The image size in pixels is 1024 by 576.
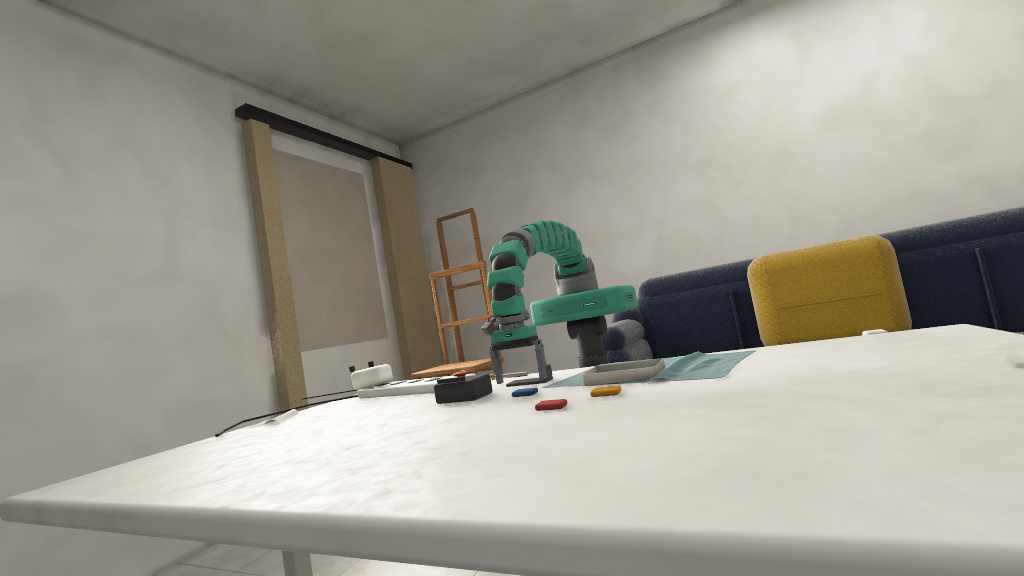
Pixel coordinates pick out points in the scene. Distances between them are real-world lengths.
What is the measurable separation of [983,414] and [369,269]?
12.498ft

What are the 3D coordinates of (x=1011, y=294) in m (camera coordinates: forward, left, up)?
(2.342, -2.590, -0.034)

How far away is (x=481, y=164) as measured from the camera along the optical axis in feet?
13.568

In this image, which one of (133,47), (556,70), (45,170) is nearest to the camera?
(45,170)

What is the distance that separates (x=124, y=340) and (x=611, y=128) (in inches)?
134.13

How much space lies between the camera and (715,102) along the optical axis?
326.2 centimetres

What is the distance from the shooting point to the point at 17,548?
1.820m

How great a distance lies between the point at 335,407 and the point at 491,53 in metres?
2.778

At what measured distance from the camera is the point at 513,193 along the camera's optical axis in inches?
157.24

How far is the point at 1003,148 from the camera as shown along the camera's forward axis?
259.5 cm

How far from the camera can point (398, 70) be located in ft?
10.827

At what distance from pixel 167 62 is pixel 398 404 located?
276.5 centimetres

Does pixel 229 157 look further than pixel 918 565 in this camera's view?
Yes

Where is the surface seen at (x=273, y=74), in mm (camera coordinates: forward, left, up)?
(3095, 1634, 1462)

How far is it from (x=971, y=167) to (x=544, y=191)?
2710 millimetres

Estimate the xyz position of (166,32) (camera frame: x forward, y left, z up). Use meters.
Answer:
(2.556, 1.955, 1.446)

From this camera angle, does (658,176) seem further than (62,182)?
Yes

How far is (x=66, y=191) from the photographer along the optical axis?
2169 mm

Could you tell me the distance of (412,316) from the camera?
4.009 metres

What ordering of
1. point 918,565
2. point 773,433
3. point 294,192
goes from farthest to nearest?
1. point 294,192
2. point 773,433
3. point 918,565

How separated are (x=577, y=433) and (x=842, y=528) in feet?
1.307

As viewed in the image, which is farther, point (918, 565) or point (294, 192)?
point (294, 192)

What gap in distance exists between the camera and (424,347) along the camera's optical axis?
4075 millimetres
